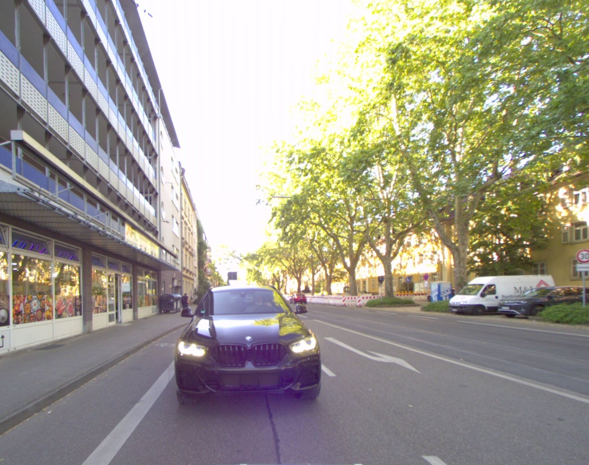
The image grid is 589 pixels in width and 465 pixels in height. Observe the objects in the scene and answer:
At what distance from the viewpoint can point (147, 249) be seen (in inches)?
584

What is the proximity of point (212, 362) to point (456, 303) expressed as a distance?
70.5ft

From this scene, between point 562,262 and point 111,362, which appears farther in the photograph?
point 562,262

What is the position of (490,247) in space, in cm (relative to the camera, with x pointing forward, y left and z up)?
(3423, -1727, -169)

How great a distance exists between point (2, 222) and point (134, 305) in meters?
10.9

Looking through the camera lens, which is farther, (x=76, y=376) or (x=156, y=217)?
(x=156, y=217)

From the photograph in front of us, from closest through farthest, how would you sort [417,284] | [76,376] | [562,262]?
[76,376] < [562,262] < [417,284]

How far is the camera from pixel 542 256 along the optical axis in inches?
1351

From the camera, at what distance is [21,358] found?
683 cm

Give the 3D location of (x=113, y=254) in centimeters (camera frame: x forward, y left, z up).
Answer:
(1322, 757, -87)

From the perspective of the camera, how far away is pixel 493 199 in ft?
113

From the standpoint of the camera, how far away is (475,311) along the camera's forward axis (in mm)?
21535

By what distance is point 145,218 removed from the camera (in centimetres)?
2021

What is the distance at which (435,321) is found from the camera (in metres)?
17.7

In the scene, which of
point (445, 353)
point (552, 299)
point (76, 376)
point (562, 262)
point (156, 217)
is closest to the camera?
point (76, 376)

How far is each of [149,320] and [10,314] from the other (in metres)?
11.3

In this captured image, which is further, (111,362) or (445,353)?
(445,353)

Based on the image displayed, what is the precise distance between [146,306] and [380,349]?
15.2 meters

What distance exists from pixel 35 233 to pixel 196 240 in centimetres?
4582

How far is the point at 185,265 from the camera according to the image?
1492 inches

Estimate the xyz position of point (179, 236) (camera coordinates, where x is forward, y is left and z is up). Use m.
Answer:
(34.53, 12.16, -0.35)

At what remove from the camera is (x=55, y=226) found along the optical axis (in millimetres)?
7571

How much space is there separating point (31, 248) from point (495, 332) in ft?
52.2
